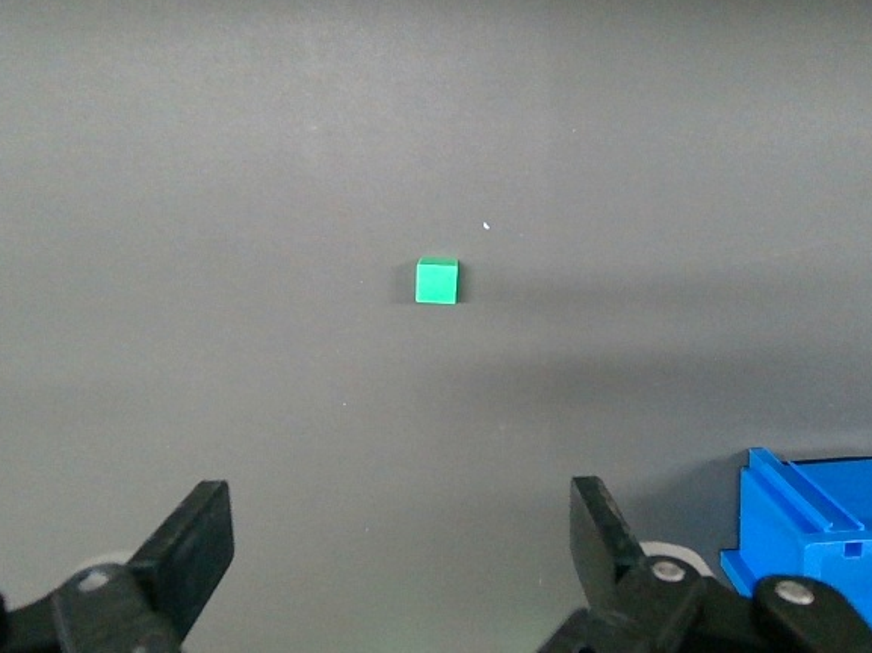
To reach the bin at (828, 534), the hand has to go right.
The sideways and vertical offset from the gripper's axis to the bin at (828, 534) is 31.2 cm right and 14.7 cm down.
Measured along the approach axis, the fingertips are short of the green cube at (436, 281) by 36.5 cm.
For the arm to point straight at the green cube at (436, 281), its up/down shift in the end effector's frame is 4.4 cm up.
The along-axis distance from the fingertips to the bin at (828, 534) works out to 27.6 cm.
